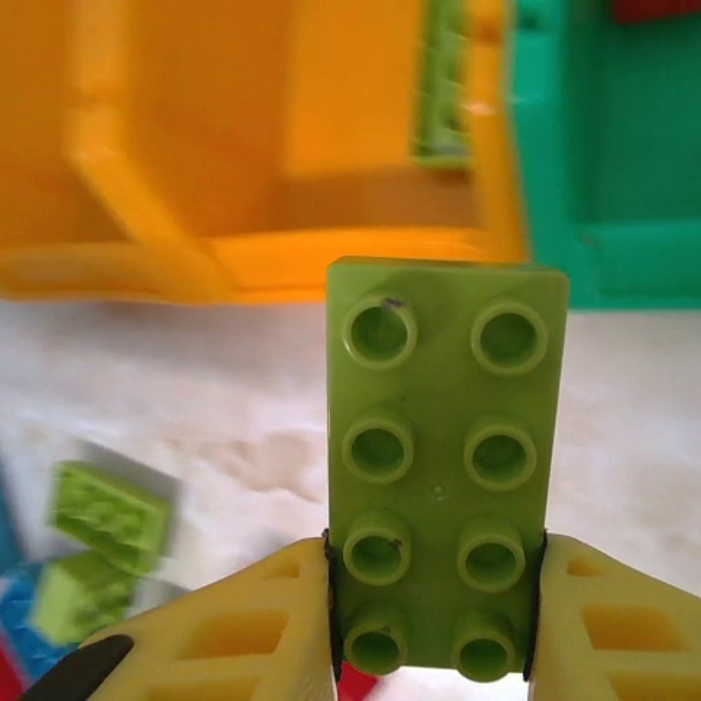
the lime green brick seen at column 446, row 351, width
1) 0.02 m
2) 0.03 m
2
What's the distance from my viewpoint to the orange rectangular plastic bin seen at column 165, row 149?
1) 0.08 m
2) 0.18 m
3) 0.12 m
2
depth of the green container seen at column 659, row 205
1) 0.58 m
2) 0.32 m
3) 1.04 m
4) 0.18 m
4
